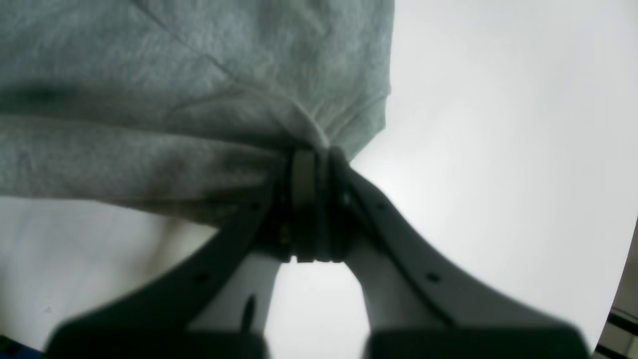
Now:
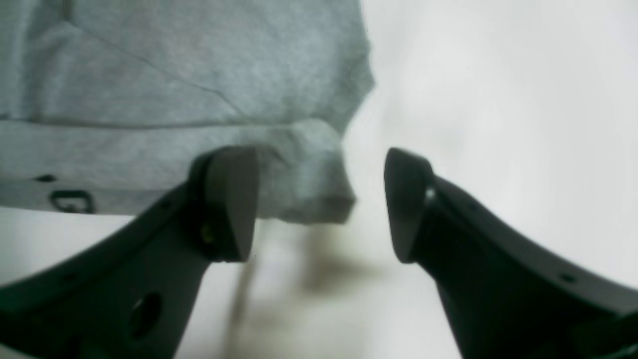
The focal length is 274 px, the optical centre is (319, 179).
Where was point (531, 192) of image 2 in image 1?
[494, 247]
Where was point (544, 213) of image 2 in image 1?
[498, 264]
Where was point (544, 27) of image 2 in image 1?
[544, 121]
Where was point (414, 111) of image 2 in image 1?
[438, 162]
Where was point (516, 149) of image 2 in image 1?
[495, 211]
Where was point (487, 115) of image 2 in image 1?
[486, 179]
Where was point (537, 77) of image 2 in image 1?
[526, 159]
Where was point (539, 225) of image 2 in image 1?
[492, 273]
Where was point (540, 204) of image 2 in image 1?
[497, 257]
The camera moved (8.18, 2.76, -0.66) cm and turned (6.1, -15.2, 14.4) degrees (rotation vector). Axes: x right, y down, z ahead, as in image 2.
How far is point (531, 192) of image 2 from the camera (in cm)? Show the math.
In image 1: (494, 247)
Lens distortion: small
With the camera's turn undone = (494, 247) rotated by (-6.1, 15.2, -14.4) degrees = (649, 230)
Disparity in x = 649 - 531 = 118 px
Pixels from centre = 649 - 319 = 330 px
Depth = (focal length · move right - pixels from centre · move ahead) / disparity = (274 · 8.18 - 330 · (-0.66)) / 118 = (2241.32 - (-217.8)) / 118 = 2459.12 / 118 = 20.8 cm
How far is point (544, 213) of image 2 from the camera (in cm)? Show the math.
In image 1: (498, 264)
Lens distortion: small
With the camera's turn undone = (498, 264) rotated by (-6.1, 15.2, -14.4) degrees = (664, 252)
Disparity in x = 664 - 544 = 120 px
Pixels from centre = 664 - 319 = 345 px
Depth = (focal length · move right - pixels from centre · move ahead) / disparity = (274 · 8.18 - 345 · (-0.66)) / 120 = (2241.32 - (-227.7)) / 120 = 2469.02 / 120 = 20.6 cm
